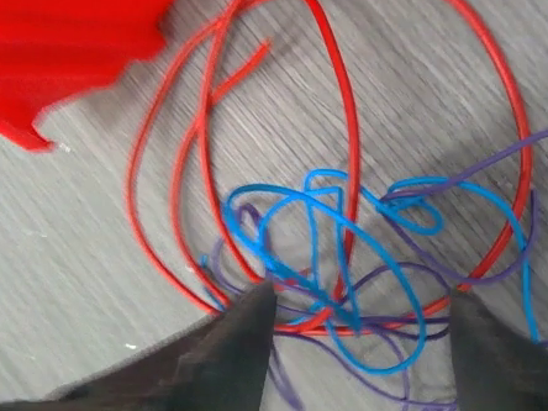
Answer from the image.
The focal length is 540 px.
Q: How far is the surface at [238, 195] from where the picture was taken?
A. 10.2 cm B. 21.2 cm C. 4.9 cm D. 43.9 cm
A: B
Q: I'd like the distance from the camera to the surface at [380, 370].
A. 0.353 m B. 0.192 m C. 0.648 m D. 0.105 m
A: B
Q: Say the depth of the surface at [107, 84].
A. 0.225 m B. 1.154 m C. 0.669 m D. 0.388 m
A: A
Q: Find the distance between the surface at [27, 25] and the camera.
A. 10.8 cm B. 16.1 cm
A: B
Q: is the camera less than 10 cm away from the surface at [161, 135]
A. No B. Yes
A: A
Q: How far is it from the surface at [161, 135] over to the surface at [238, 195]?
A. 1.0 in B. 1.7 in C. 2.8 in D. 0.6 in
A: B
